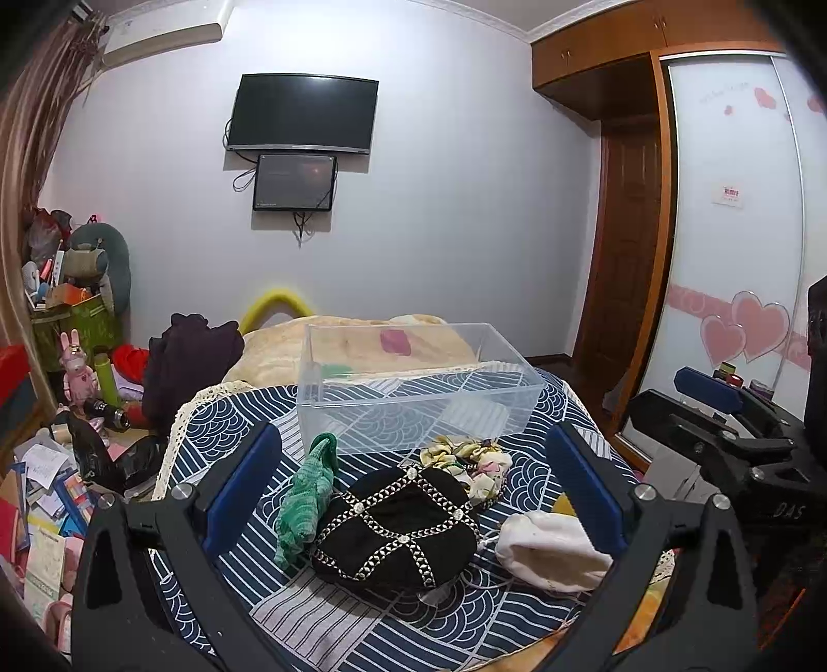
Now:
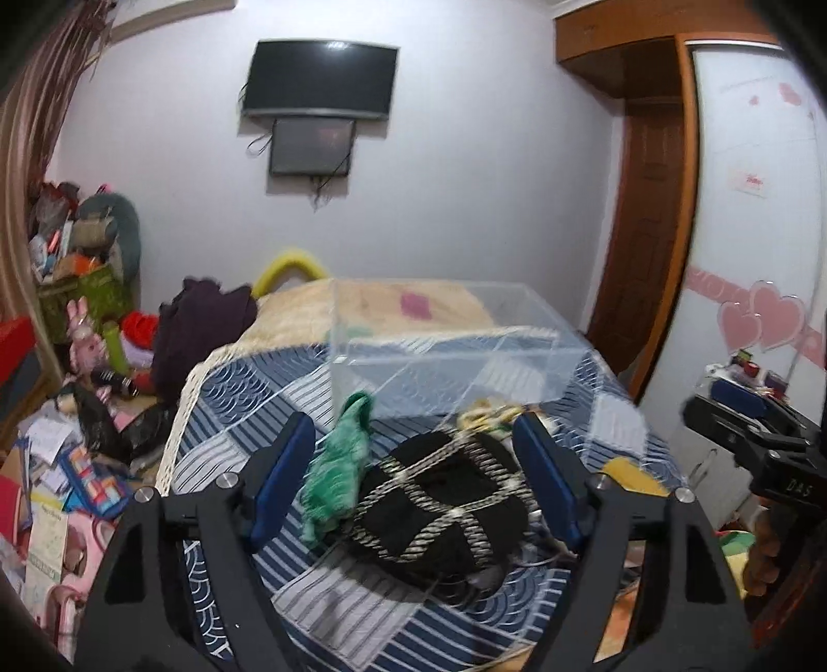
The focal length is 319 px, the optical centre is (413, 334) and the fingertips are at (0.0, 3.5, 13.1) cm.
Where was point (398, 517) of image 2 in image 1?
[355, 542]
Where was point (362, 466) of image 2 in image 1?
[325, 498]
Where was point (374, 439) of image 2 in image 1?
[339, 474]
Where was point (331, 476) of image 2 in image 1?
[297, 507]
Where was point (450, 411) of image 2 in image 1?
[414, 447]
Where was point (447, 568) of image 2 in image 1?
[397, 587]
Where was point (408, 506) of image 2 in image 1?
[363, 533]
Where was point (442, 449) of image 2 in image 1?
[395, 483]
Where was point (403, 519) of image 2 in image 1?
[359, 544]
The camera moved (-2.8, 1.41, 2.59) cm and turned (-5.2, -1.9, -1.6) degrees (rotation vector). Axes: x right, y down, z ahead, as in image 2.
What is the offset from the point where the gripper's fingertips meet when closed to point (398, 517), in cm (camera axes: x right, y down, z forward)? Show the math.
Same point in image 1: (355, 542)
Lens distortion: too large to triangulate
Depth by eye ≈ 16.1 cm
Right of the camera ≈ -0.9 cm
Down from the camera ≈ 10.5 cm
From the fingertips = (right, down, depth) − fingertips = (-0.9, 10.5, 16.1) − (0.0, 3.5, 13.1) = (-0.9, 7.0, 3.0) cm
Would closing now pinch that exact spot? no
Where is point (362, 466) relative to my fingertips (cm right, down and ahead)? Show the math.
Same point in image 1: (325, 498)
Lens distortion: too large to triangulate
Depth by eye ≈ 18.9 cm
Right of the camera ≈ -3.3 cm
Down from the camera ≈ 8.4 cm
From the fingertips = (right, down, depth) − fingertips = (-3.3, 8.4, 18.9) − (0.0, 3.5, 13.1) = (-3.3, 4.9, 5.8) cm
Would closing now pinch that exact spot? no
